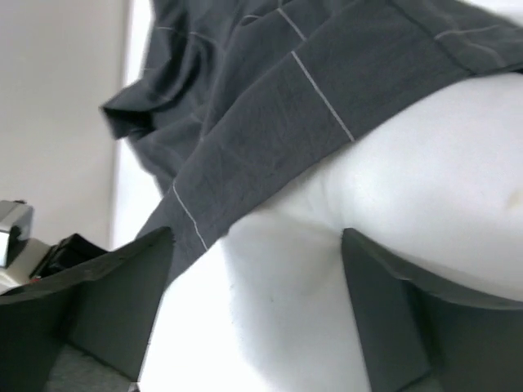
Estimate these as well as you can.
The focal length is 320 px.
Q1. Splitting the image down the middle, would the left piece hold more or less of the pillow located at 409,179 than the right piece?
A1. less

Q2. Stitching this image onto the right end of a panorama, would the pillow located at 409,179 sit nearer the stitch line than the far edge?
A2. no

